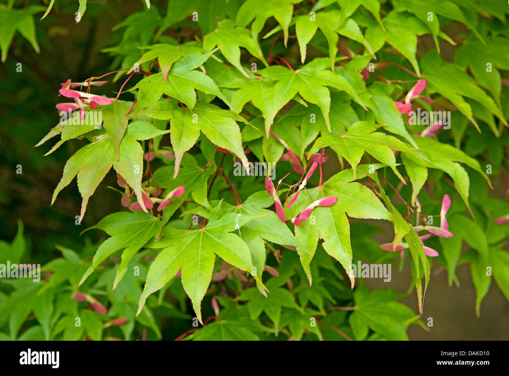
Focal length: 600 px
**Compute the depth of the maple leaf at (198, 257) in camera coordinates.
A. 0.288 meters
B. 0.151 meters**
A. 0.288 meters

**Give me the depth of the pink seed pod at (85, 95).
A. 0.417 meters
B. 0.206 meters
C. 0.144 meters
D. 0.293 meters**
D. 0.293 meters

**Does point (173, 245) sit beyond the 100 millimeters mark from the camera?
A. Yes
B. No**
A. Yes

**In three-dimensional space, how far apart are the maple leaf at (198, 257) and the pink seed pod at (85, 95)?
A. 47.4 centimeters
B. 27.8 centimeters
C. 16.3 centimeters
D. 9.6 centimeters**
D. 9.6 centimeters

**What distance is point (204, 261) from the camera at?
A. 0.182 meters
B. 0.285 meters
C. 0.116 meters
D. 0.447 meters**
B. 0.285 meters

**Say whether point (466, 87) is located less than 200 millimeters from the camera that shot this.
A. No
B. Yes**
A. No

